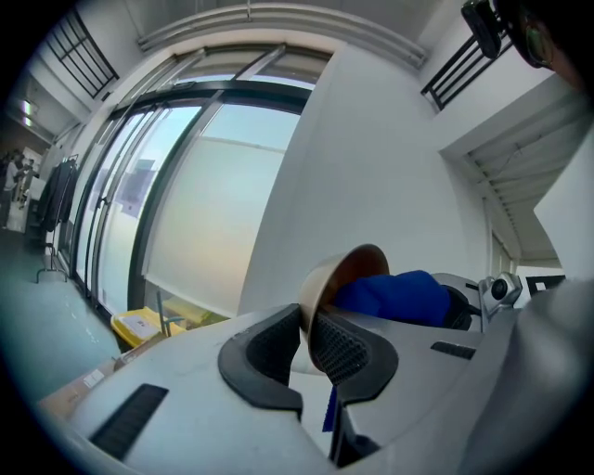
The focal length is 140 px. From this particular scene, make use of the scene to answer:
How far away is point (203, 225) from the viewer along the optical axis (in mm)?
858

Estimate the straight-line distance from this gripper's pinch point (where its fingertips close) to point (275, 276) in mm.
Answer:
458

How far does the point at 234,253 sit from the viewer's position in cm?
86.0

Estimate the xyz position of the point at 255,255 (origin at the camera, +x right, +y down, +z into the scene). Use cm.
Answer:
(-17.5, 7.3, 53.4)

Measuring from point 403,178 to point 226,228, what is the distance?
1156 mm

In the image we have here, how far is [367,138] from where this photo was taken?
0.695 meters

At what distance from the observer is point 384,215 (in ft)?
2.112

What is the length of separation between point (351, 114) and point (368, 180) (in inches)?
19.97

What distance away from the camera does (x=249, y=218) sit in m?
0.897

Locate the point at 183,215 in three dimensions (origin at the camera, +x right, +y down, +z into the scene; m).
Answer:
(-0.856, -0.156, 0.848)

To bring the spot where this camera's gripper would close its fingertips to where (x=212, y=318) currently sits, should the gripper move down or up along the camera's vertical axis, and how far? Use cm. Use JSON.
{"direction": "down", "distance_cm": 51.1}

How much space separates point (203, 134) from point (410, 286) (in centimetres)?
159.6

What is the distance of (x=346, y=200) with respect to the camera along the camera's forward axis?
624 millimetres

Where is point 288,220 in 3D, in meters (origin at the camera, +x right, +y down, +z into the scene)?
(-0.051, -0.069, 0.576)

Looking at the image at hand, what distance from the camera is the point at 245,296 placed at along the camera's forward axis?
509mm

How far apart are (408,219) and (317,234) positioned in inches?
21.19

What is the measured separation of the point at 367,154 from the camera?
67.7cm

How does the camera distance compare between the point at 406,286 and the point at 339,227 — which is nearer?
the point at 406,286

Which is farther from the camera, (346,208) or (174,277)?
(174,277)

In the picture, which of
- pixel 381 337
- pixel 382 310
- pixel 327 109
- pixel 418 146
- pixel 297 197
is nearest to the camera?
pixel 381 337

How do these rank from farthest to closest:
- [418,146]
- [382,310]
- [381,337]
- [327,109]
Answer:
[418,146] → [327,109] → [382,310] → [381,337]

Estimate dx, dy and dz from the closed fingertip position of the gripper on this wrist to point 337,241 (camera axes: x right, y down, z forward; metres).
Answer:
(0.152, -0.033, 0.488)

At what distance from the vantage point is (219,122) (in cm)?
97.2

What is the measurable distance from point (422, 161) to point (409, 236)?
61.9 cm

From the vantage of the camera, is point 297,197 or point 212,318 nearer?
point 297,197

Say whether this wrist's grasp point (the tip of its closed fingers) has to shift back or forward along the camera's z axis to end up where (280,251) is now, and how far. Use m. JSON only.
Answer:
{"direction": "forward", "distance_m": 0.448}

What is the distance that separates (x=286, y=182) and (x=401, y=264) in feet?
2.284
